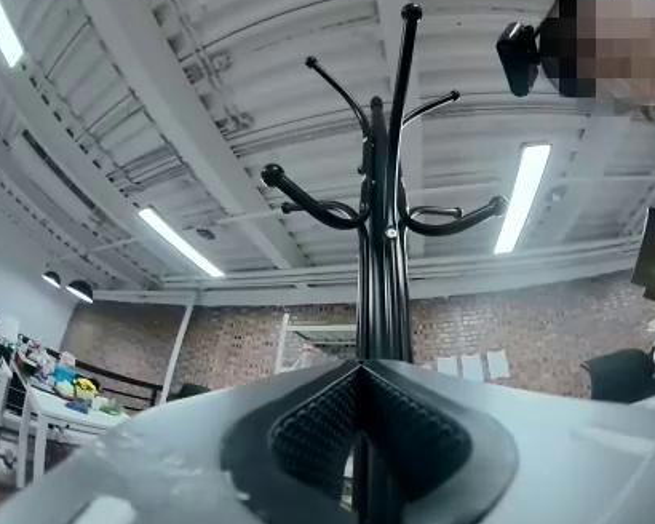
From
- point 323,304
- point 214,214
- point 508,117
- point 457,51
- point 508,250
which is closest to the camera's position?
point 457,51

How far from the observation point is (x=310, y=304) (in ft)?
10.907

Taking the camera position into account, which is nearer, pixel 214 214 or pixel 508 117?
pixel 508 117

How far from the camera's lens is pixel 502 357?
215.4 cm

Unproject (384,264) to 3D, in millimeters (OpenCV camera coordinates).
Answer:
(53, 3, 223)

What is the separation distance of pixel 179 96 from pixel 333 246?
7.730 ft

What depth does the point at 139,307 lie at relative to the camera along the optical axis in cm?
431.1

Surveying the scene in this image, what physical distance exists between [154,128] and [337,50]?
6.004ft

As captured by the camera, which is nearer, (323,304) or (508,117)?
(508,117)

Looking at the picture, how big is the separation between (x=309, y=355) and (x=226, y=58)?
2.701m

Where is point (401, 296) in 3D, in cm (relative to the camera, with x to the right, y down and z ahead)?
(6.5, 3.1, 20.6)

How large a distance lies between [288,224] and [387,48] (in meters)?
2.164

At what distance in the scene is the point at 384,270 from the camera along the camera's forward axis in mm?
219

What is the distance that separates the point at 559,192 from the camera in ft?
5.565

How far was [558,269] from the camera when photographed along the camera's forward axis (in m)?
2.263

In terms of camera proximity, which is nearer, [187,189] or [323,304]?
[187,189]

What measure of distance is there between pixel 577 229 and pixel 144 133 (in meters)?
4.899

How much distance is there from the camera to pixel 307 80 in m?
1.461

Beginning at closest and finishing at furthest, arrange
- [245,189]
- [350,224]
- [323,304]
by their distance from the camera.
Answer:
1. [350,224]
2. [245,189]
3. [323,304]

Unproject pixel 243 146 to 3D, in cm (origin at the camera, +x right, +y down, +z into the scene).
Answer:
(-78.4, -103.6, 201.4)

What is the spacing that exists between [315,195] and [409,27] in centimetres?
232.9

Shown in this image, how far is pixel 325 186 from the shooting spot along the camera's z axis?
231.2 cm

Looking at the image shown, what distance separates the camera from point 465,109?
142.3cm
